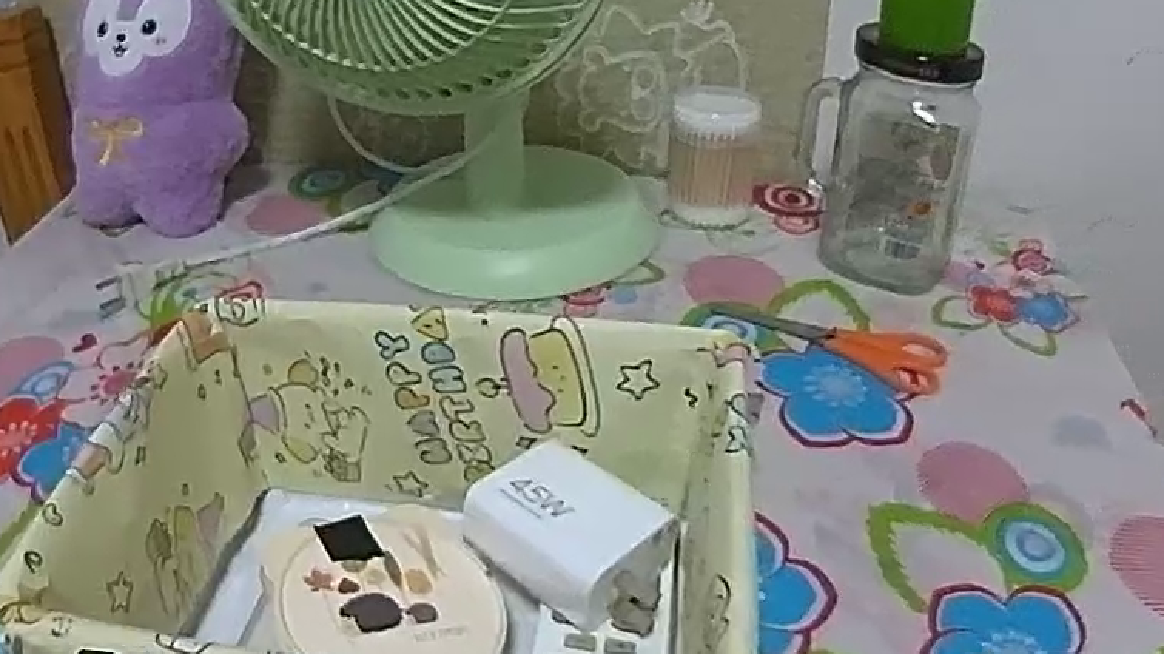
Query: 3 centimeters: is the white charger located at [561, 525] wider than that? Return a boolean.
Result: true
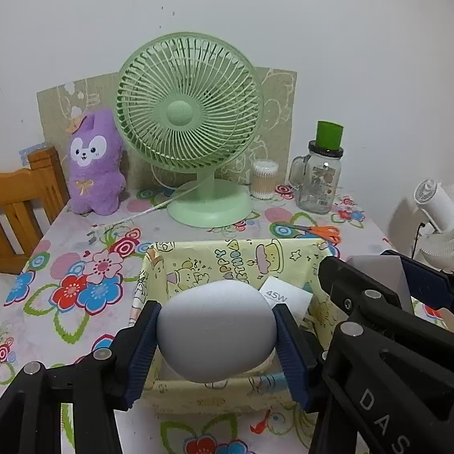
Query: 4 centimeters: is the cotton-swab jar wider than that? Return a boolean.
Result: true
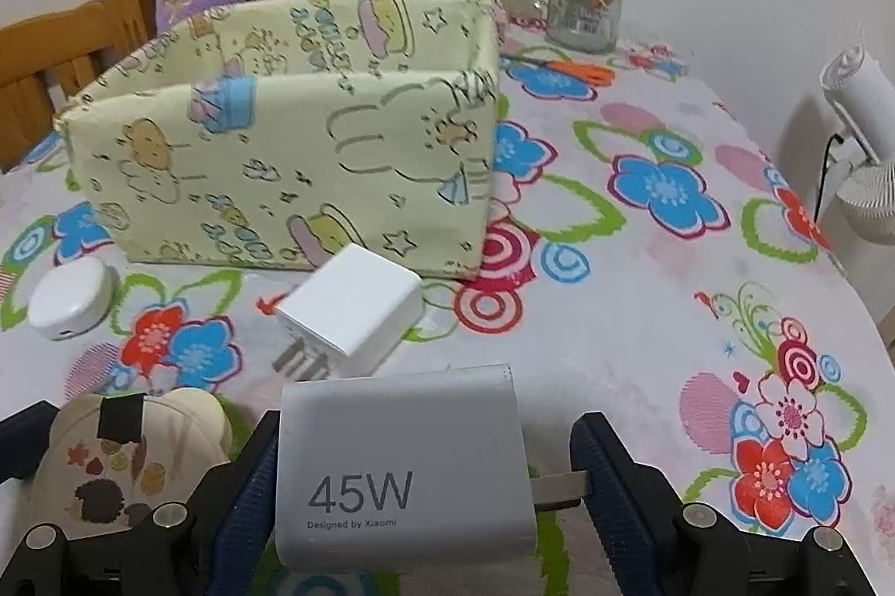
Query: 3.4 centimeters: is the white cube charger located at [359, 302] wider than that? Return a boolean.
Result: true
